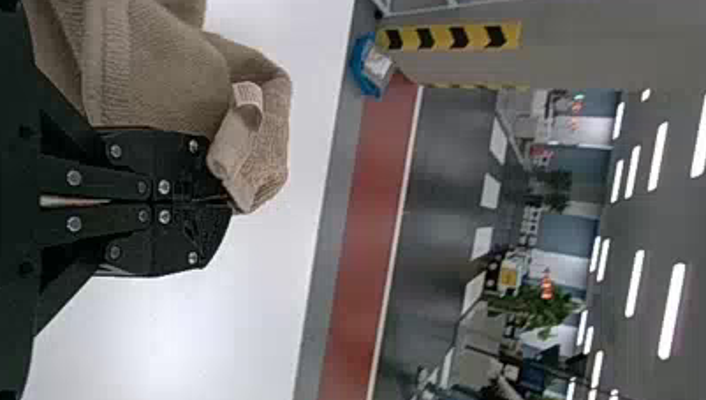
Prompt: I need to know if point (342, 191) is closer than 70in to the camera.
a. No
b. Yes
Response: a

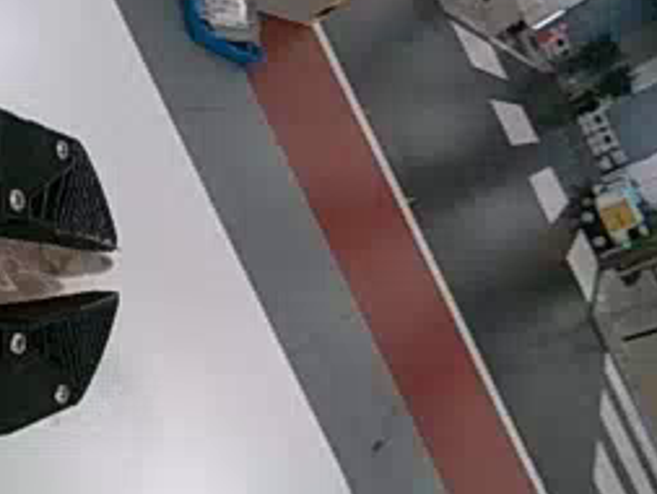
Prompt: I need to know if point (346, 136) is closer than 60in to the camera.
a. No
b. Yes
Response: a

